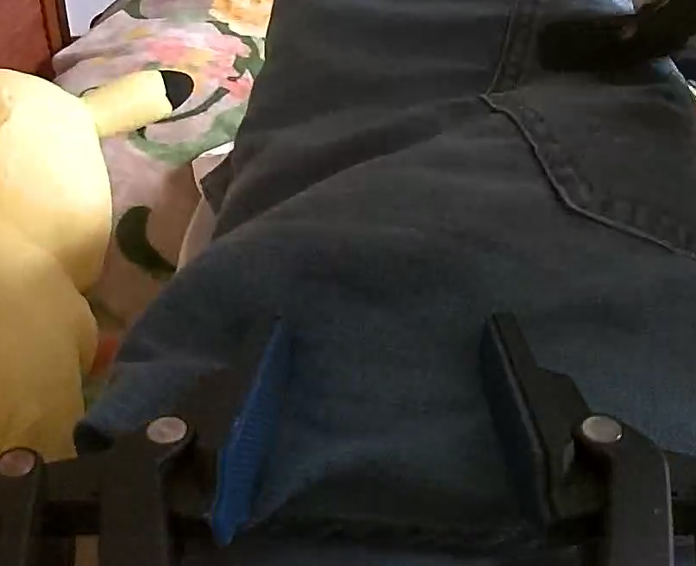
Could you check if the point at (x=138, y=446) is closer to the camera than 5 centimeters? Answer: no
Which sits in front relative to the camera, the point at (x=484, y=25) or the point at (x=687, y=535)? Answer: point at (x=687, y=535)
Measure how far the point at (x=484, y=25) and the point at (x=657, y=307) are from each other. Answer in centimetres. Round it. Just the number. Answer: 12
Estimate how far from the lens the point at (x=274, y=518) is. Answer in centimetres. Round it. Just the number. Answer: 10
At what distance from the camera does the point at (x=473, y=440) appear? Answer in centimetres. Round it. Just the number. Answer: 10
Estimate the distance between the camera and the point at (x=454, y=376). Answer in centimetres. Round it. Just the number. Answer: 11
